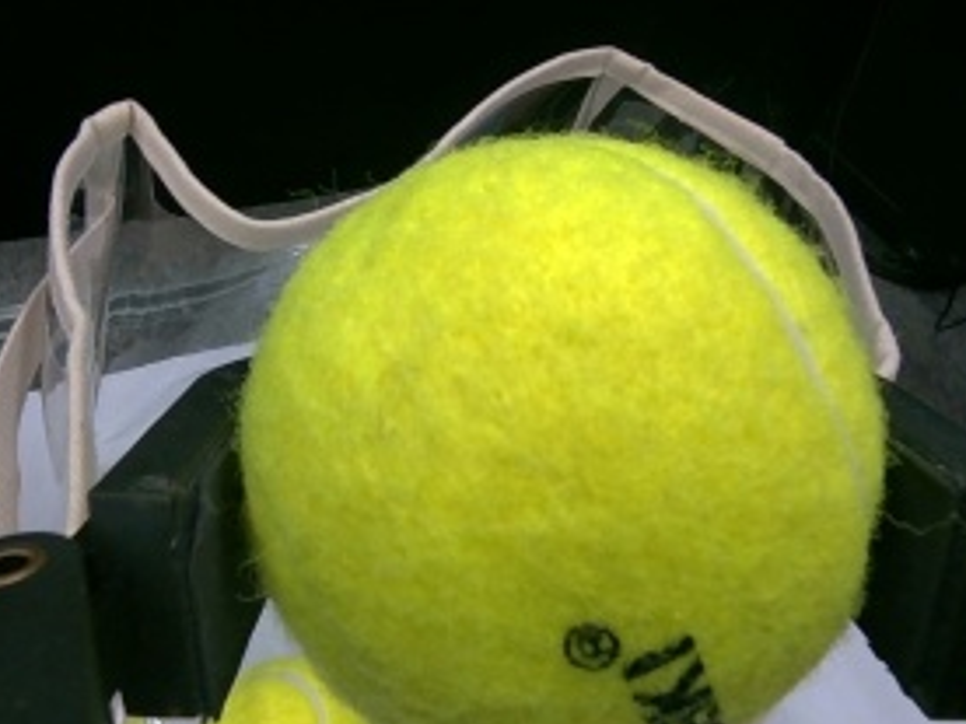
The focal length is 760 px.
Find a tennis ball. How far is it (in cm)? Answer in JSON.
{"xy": [561, 414], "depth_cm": 5.9}
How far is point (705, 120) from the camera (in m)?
0.282
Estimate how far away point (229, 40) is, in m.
1.003
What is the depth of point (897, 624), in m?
0.078
